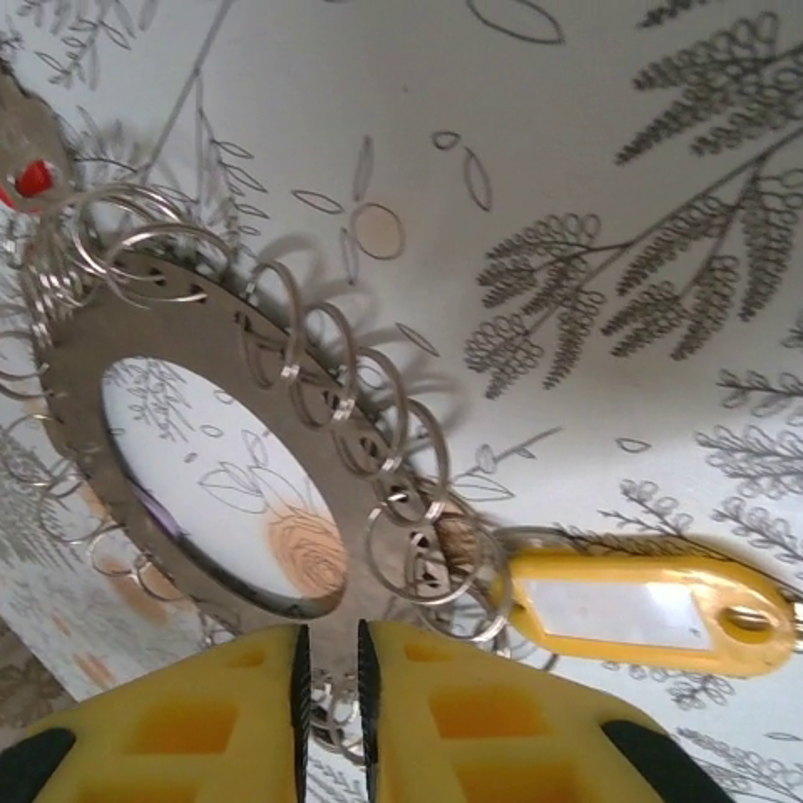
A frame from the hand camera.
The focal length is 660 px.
Query: What forward distance along the gripper's axis separates the fingertips from the yellow tag @ <648, 611>? Roughly is fine.
Result: 1 centimetre
Query: How far should the hand move laterally to line up with the yellow tag @ <648, 611>?
A: 5 centimetres to the left
B: 5 centimetres to the right
Result: B
